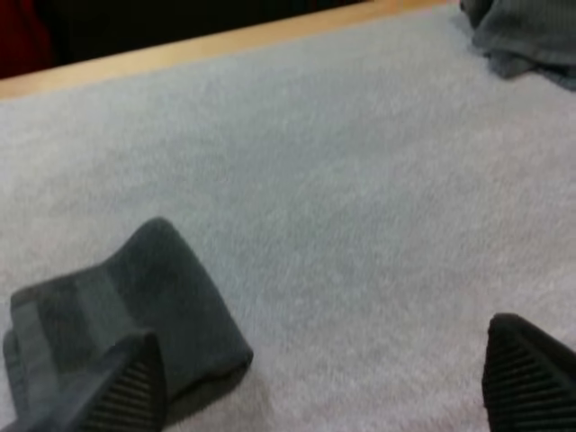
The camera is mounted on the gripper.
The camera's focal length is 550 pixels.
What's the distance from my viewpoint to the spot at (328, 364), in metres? around 0.366 m
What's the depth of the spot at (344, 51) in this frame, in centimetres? around 63.6 cm
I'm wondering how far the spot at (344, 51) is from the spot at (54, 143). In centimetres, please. around 33.1 cm
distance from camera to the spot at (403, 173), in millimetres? around 488 mm
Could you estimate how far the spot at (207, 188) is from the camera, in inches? around 19.5 in
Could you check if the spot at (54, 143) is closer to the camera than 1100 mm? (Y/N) Y
